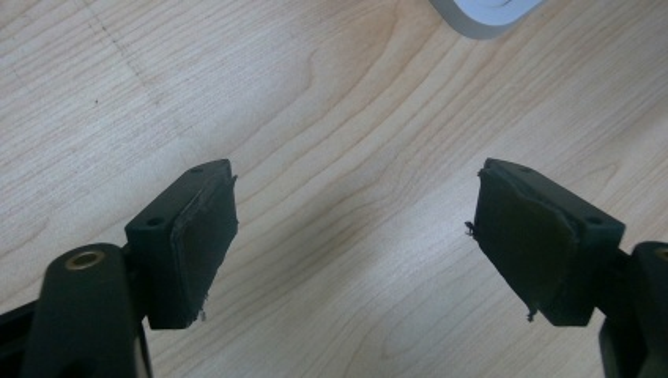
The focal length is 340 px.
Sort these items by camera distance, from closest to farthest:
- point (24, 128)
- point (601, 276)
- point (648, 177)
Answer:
point (601, 276) → point (24, 128) → point (648, 177)

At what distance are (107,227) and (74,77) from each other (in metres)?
0.067

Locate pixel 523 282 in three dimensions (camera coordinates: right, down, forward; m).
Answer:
(0.048, 0.023, 0.085)

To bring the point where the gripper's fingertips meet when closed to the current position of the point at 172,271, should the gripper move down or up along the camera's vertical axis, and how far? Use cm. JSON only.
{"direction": "down", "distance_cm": 2.2}

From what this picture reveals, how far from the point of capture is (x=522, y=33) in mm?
177

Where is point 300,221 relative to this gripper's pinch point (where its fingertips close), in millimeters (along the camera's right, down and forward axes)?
(-20, 19, 44)

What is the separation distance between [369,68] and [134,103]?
107mm

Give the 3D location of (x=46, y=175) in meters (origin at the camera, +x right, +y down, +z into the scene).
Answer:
(-0.120, -0.006, 0.141)

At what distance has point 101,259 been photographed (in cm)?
6.9

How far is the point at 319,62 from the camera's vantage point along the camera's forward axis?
0.529 feet

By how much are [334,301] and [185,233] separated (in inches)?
3.61

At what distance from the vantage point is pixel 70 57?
5.81 inches

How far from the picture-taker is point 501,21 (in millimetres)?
166

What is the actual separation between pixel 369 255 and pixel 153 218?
0.330ft

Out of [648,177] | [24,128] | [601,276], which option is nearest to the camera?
[601,276]

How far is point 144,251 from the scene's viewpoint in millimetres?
70

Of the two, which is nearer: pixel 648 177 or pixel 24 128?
pixel 24 128

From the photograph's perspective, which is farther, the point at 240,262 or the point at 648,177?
the point at 648,177

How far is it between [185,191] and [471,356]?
0.469 ft

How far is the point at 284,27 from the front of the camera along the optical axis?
0.161 meters

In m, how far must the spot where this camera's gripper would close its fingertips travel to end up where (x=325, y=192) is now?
0.048

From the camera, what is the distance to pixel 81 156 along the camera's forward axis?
14.4cm

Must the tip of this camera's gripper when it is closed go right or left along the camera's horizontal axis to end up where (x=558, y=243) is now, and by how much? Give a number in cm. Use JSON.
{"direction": "right", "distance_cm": 4.4}

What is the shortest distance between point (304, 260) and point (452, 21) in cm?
13.7

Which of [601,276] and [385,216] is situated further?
[385,216]

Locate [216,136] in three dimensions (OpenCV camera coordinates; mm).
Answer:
(-52, -24, 152)

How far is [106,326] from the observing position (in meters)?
0.053
